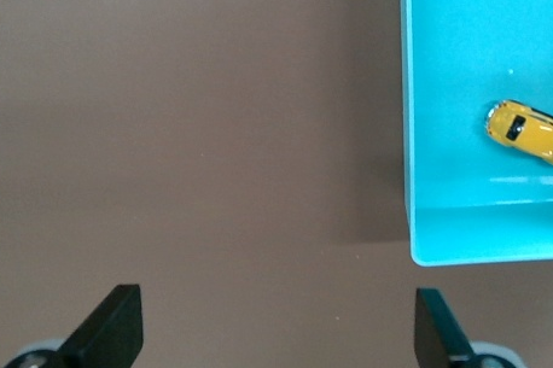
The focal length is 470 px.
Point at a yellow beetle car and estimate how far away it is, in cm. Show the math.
Location: (518, 126)
Edges: (528, 152), (544, 113)
Apparent size = √((544 - 528)² + (152 - 113)²) = 42 px
Real size ≈ 4.3 cm
Distance from the camera = focal length × real size / apparent size = 470 × 4.3 / 42 = 48.1 cm
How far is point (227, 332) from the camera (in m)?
0.59
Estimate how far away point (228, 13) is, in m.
0.48
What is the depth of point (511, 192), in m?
0.53
